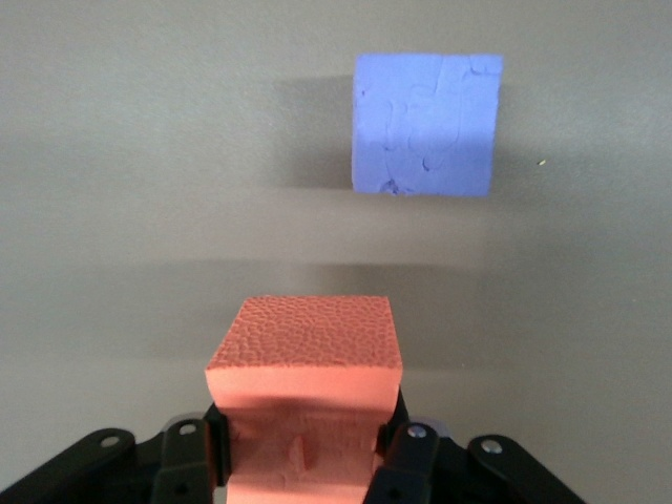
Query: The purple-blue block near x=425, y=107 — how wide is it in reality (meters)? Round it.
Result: 0.06 meters, roughly.
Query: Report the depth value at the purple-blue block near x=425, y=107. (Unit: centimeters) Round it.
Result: Close to 17 centimeters.
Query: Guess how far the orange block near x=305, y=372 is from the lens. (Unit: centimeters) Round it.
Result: It's 12 centimeters away.
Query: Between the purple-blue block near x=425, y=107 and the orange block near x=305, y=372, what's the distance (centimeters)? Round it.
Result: About 12 centimeters apart.
